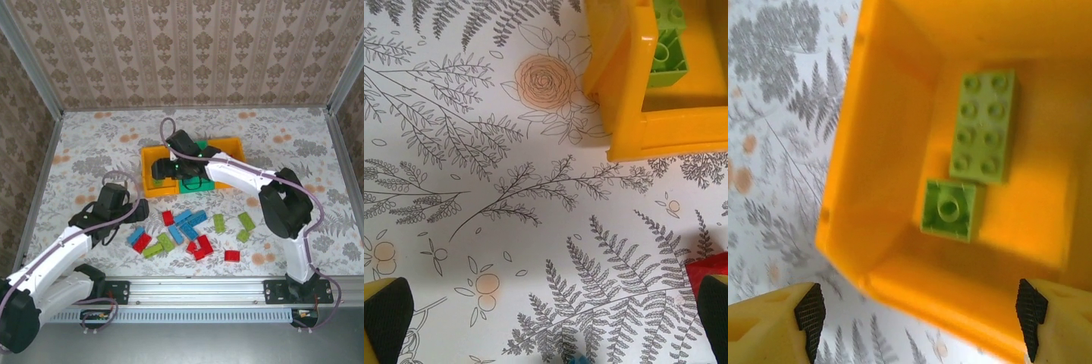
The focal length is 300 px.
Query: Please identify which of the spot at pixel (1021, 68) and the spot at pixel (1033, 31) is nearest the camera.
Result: The spot at pixel (1033, 31).
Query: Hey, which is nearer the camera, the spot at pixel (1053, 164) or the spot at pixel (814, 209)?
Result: The spot at pixel (1053, 164).
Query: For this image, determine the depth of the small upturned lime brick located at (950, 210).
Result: 17.5 cm.
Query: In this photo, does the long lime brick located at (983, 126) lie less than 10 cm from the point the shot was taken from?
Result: No.
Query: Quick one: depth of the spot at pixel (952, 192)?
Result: 17.6 cm.
